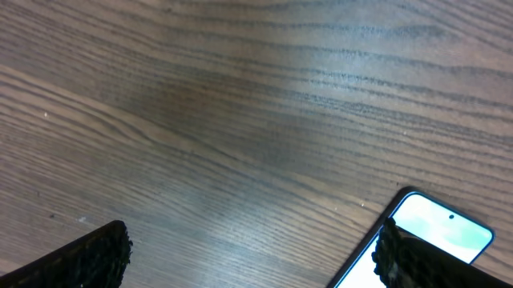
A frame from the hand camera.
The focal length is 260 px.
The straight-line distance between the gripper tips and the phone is 159 millimetres.
